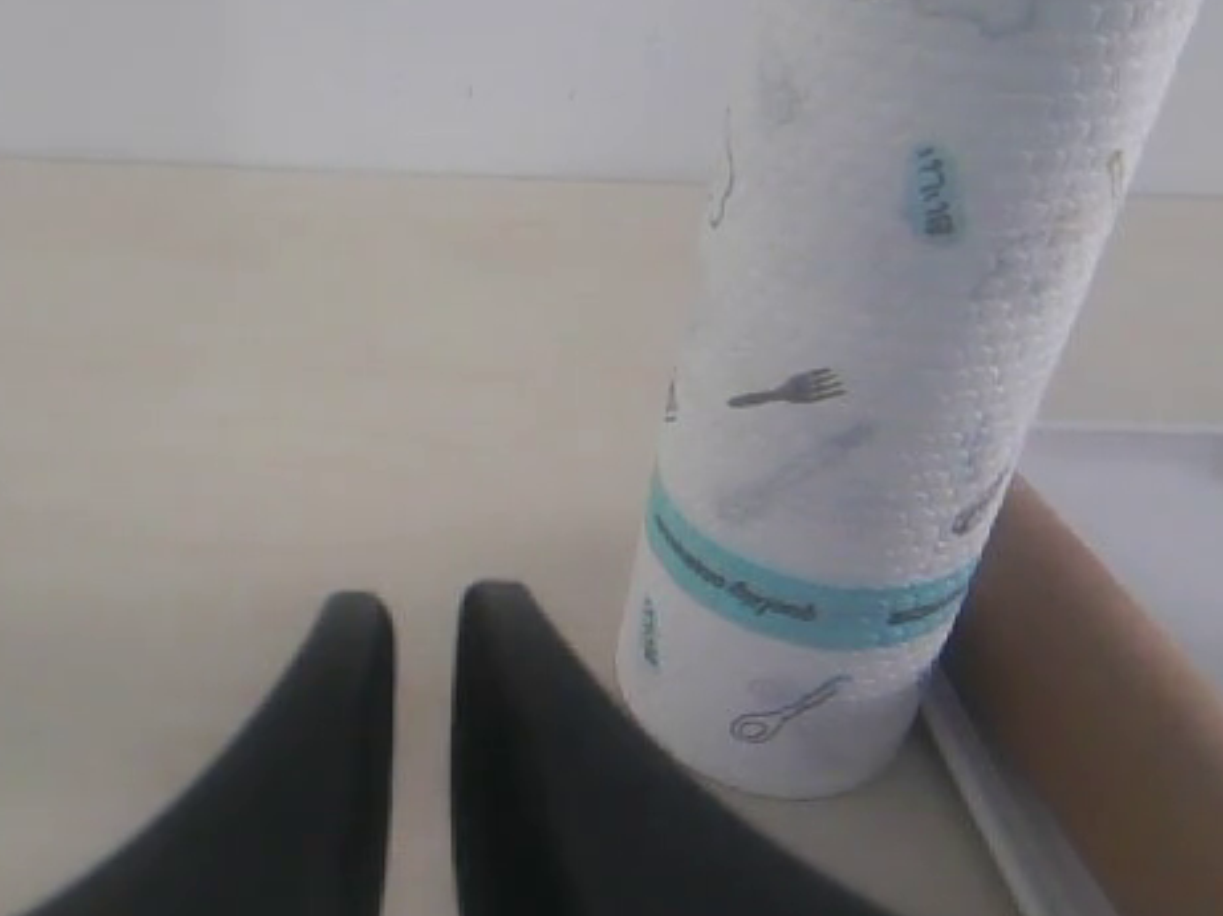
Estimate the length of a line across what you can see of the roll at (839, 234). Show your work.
Actual size ≈ 7.8 cm
Opposite edges: (715, 185), (1069, 327)
Size in pixels = √((1069 - 715)² + (327 - 185)²) = 381 px
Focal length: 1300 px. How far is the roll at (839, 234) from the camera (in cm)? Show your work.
Distance = focal length × actual size / size in pixels = 1300 × 7.8 / 381 = 26.6 cm
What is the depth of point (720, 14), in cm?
64.1
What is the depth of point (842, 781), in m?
0.34
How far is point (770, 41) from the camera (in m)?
0.26
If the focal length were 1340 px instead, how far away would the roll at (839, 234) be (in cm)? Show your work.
Distance = focal length × actual size / size in pixels = 1340 × 7.8 / 381 = 27.4 cm
